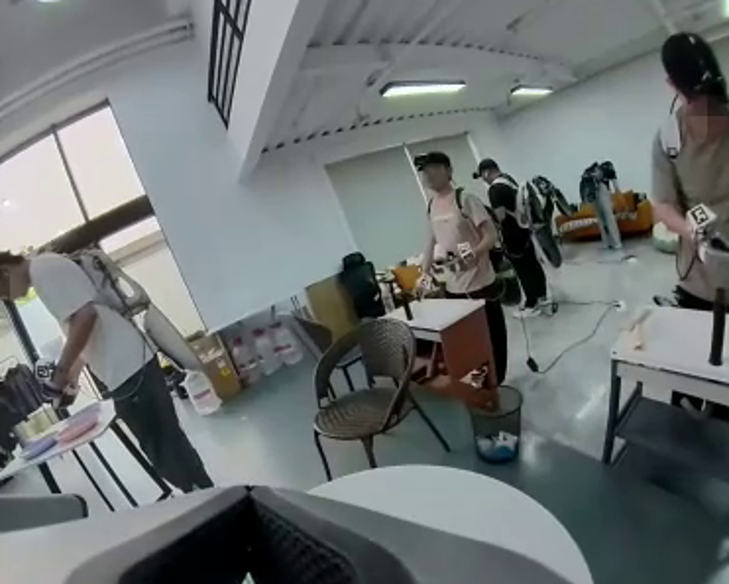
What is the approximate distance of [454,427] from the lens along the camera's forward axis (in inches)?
61.48

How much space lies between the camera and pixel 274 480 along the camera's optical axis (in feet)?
5.12

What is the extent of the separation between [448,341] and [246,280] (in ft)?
9.52

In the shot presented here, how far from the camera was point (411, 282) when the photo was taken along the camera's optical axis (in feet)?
13.67

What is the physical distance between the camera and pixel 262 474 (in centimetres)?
163.6

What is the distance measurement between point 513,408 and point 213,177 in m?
4.12

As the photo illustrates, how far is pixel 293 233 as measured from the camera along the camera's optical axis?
415.8 cm

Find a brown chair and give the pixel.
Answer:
(368, 380)

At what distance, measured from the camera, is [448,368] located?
177.8 centimetres

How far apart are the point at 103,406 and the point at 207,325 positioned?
8.192 feet

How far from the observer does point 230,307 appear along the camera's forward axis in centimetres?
364.2

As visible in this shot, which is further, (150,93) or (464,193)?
(150,93)

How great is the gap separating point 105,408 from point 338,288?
3485mm

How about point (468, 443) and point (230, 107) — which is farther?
point (230, 107)

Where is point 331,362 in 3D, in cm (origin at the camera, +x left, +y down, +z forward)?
(15.6, 35.0, 145.6)

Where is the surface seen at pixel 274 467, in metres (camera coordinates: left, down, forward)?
(0.540, 1.168, 1.695)

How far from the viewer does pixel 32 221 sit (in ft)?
8.07

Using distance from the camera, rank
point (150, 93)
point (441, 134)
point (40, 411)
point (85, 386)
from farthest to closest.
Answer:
point (441, 134)
point (150, 93)
point (85, 386)
point (40, 411)
